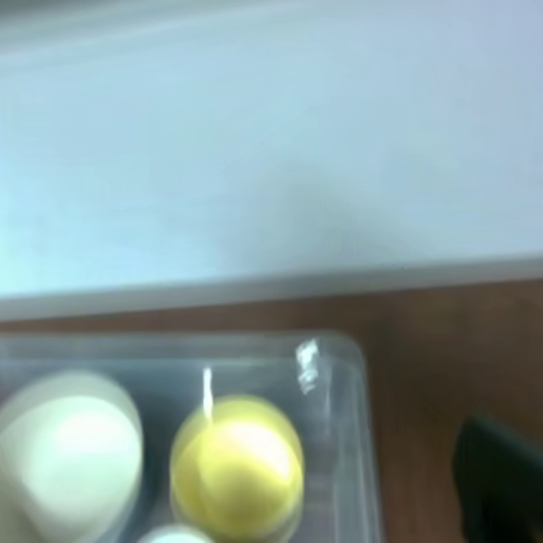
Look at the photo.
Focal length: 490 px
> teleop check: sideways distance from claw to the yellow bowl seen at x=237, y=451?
right: 2.2 centimetres
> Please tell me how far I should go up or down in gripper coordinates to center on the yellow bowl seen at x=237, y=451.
down: 26.5 centimetres
